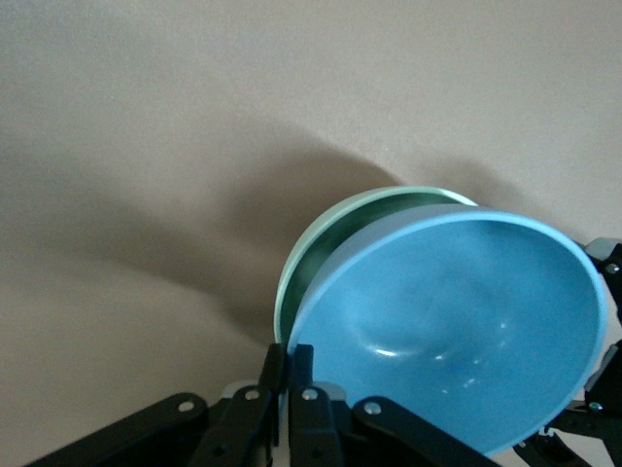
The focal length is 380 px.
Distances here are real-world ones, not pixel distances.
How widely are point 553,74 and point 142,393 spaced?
0.326m

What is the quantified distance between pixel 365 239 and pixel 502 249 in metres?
0.074

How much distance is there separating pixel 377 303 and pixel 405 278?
0.77 inches

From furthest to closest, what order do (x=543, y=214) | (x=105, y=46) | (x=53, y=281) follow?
(x=543, y=214)
(x=53, y=281)
(x=105, y=46)

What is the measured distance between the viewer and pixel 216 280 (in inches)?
8.88

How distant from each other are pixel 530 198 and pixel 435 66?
114 mm

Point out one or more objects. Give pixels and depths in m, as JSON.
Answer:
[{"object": "muted sage-green bowl", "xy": [321, 248], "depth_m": 0.204}]

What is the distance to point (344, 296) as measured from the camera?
0.622ft

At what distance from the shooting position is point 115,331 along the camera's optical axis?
0.222 metres

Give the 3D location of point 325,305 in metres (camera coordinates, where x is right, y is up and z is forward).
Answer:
(0.005, -0.033, 0.184)

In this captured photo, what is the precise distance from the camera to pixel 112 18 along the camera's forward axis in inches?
6.80

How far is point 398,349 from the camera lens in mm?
207

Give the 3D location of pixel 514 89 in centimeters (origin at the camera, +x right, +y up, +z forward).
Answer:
(12.2, 9.0, 22.7)

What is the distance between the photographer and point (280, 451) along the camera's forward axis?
0.701 feet

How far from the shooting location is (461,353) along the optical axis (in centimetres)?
20.1

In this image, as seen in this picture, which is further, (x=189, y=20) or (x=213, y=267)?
(x=213, y=267)

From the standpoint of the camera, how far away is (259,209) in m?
0.217

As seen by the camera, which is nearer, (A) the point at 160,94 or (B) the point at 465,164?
(A) the point at 160,94
